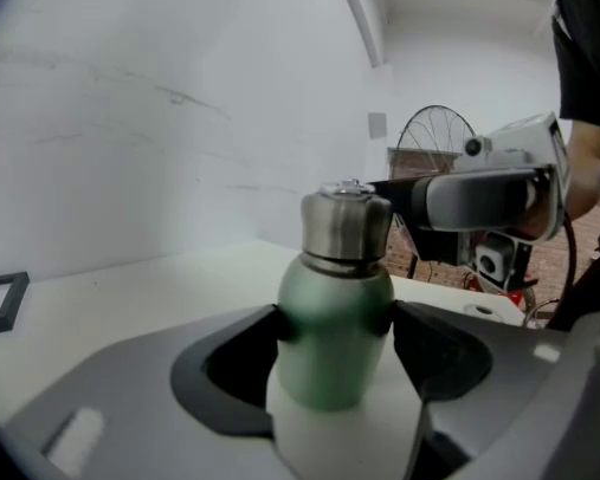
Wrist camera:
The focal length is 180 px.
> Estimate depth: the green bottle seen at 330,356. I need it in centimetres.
9.8
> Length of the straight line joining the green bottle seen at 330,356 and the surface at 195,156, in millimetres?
365
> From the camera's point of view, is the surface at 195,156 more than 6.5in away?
yes
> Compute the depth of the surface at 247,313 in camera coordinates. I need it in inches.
4.0
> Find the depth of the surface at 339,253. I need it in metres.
0.091
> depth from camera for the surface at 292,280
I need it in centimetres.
10.4
